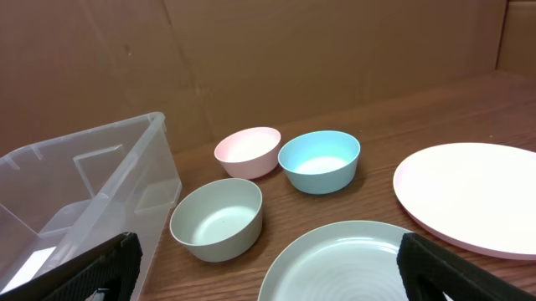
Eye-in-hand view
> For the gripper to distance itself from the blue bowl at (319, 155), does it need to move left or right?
Left
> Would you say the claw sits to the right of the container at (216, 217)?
Yes
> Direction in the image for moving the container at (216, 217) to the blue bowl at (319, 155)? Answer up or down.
Up
